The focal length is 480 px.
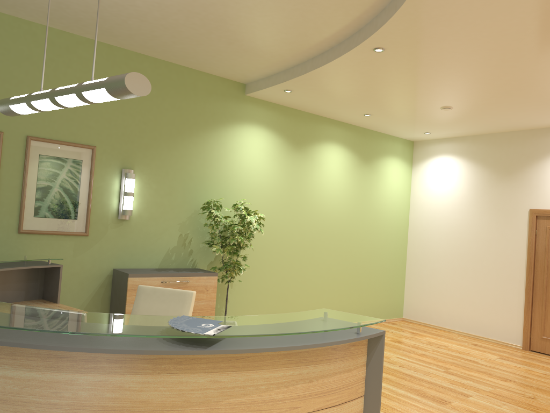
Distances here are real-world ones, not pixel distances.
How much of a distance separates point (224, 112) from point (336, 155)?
86.0 inches

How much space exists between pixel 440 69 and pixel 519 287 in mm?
4051

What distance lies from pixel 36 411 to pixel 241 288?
4678 millimetres

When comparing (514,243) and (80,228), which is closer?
(80,228)

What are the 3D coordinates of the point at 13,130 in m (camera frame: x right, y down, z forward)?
(-2.63, -0.76, 4.79)

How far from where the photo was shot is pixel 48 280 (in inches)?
183

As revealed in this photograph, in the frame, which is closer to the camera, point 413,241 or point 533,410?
point 533,410

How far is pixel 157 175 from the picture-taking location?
576cm

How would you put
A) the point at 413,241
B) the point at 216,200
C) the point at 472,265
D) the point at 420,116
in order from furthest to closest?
the point at 413,241 → the point at 472,265 → the point at 420,116 → the point at 216,200

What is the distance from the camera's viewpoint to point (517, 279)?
7311 millimetres

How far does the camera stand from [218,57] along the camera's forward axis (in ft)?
18.3

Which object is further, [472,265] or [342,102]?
[472,265]

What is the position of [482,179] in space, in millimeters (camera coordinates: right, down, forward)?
(3427, -449, 7885)

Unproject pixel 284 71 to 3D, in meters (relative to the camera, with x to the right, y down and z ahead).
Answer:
(0.12, -1.66, 5.85)

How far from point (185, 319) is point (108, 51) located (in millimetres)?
4125

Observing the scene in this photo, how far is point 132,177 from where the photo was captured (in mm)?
5430

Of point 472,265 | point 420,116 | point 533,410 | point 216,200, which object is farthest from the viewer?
point 472,265

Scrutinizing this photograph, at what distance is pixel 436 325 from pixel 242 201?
450 cm

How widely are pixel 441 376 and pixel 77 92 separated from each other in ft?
16.0

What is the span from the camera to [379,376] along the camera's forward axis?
102 inches

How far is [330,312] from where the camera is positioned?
8.89 feet

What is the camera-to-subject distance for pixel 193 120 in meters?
6.06

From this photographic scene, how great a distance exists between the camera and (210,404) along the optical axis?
6.71 ft
